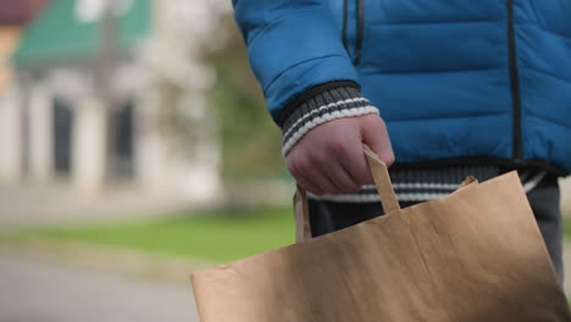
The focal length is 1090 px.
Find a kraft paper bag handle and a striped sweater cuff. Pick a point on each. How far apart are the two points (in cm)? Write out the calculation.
Kraft paper bag handle: pixel (378, 183), depth ≈ 113.2 cm
Striped sweater cuff: pixel (322, 112), depth ≈ 116.9 cm
Gap across the image ≈ 9.4 cm
Depth gap = 116.9 − 113.2 = 3.7 cm
Distance = √(gap across the image² + depth gap²) = √(9.4² + 3.7²) = 10.1 cm
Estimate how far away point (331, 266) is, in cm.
112.7
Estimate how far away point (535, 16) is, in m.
1.290
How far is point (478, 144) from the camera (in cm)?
129.3
